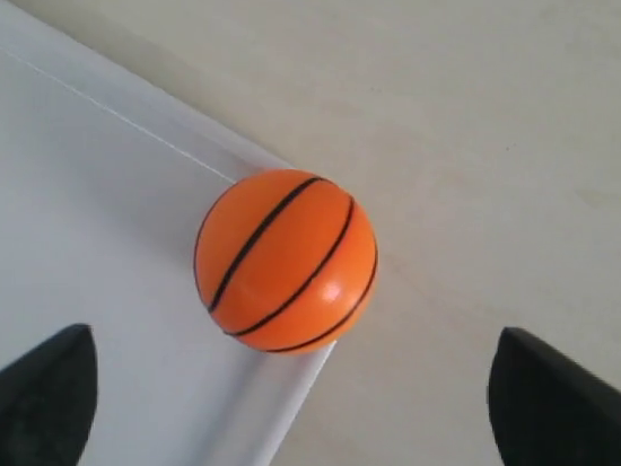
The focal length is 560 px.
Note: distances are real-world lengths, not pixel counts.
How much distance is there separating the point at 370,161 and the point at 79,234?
11.0 centimetres

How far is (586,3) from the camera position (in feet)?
0.679

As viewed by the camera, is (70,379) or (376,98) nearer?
(70,379)

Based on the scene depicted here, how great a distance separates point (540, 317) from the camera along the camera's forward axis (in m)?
0.204

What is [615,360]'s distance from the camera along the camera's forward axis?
8.00 inches

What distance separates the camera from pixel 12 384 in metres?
0.089

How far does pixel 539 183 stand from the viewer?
205mm

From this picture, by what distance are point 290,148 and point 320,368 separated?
0.265 feet

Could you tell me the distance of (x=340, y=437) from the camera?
203mm

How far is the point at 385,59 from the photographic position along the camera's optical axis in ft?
0.677

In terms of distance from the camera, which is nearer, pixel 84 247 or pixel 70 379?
pixel 70 379

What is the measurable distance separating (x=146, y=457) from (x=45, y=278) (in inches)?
2.92

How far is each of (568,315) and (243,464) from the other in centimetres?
12.7

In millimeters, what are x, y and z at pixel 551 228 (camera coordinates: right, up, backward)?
(87, 2, -204)

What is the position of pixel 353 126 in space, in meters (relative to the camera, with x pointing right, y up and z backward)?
(0.016, 0.039, -0.205)

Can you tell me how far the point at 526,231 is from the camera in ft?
0.671

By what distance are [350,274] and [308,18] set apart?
0.106 metres

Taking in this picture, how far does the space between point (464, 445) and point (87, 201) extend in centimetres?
16.2

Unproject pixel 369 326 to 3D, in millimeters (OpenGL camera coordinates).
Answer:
(21, -34, -203)

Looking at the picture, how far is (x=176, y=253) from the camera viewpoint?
0.203m

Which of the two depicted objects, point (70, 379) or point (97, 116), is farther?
point (97, 116)
